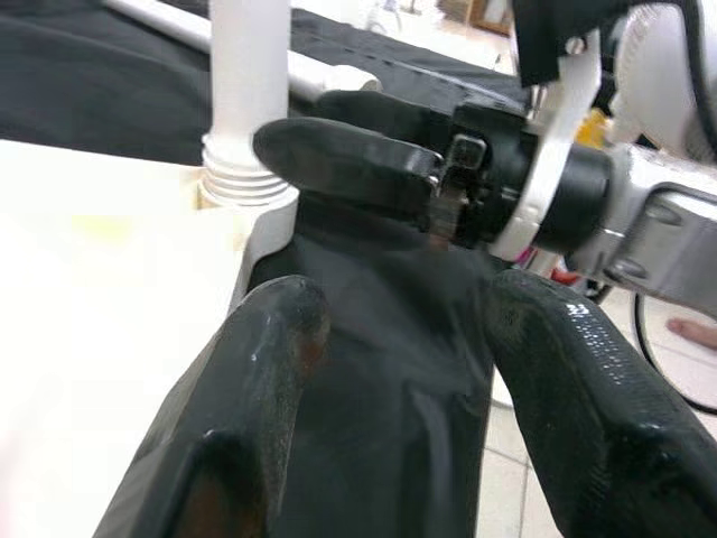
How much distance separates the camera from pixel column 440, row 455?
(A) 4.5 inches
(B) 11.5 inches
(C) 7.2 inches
C
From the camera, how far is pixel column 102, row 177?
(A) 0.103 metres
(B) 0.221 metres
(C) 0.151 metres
B
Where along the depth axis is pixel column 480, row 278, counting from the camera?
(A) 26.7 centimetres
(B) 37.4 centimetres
A
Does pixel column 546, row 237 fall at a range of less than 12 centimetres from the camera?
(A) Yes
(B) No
B
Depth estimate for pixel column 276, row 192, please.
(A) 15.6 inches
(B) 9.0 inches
B
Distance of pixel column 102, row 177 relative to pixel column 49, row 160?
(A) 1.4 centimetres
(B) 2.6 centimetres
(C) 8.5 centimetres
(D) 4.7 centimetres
B
